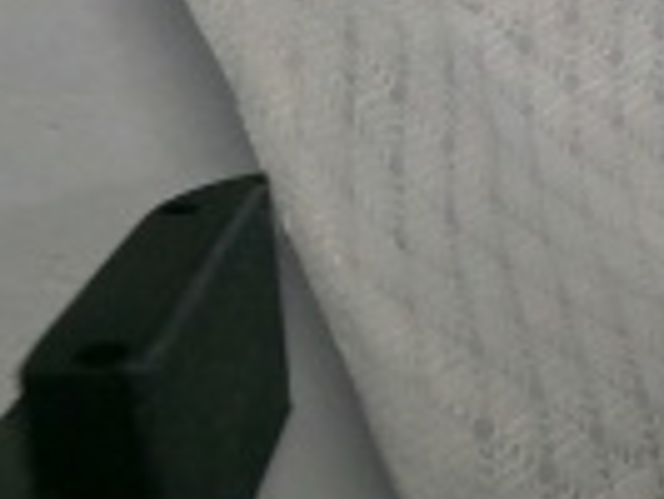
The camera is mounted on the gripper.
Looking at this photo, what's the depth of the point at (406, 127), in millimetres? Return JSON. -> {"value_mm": 123}
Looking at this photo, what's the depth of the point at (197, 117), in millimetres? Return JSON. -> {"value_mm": 120}
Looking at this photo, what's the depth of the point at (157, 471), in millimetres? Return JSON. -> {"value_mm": 74}
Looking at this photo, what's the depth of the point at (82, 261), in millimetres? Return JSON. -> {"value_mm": 113}
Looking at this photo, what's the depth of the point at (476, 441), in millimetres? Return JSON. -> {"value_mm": 114}
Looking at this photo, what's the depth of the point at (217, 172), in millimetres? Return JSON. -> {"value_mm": 119}
